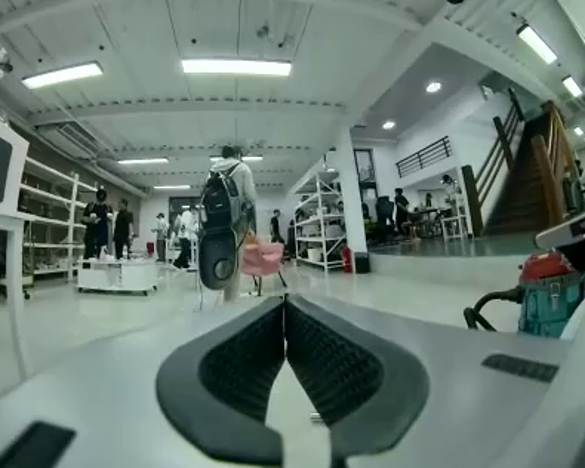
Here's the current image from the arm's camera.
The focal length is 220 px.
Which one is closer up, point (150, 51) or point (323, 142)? Point (150, 51) sits closer.
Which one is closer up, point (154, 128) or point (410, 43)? Point (410, 43) sits closer.
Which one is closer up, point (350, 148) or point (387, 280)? Point (387, 280) sits closer.
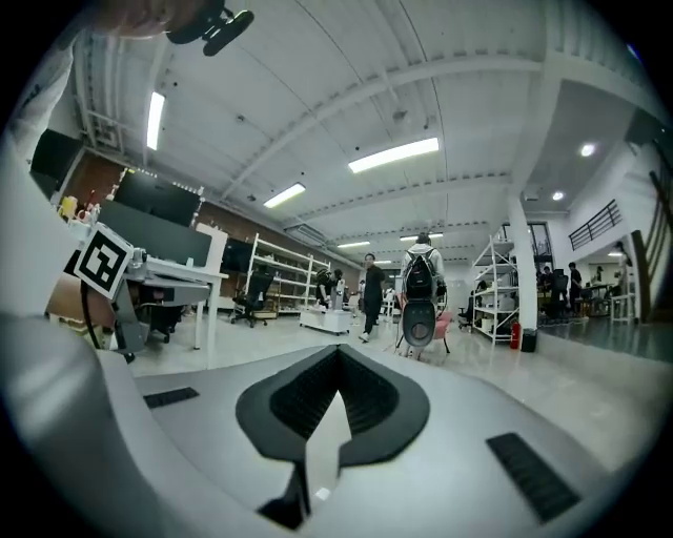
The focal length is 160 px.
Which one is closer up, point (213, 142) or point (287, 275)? Point (213, 142) sits closer.
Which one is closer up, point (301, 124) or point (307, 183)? Point (301, 124) sits closer.
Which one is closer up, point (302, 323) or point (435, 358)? Point (435, 358) sits closer.
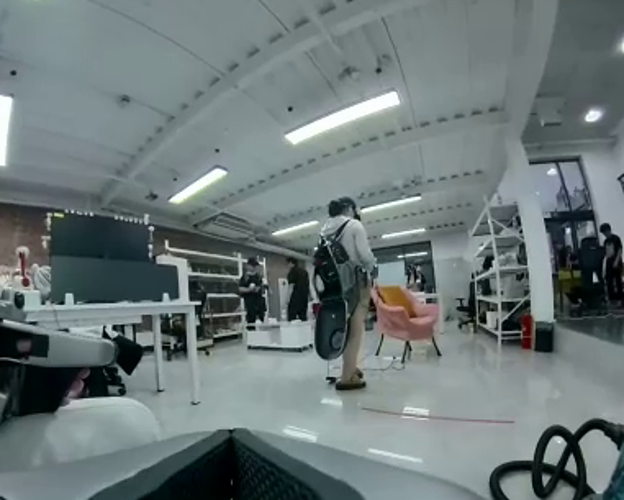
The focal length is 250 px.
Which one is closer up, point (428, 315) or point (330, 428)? Point (330, 428) sits closer.
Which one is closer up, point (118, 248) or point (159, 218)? Point (118, 248) sits closer.
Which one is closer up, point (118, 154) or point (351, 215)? Point (351, 215) sits closer.
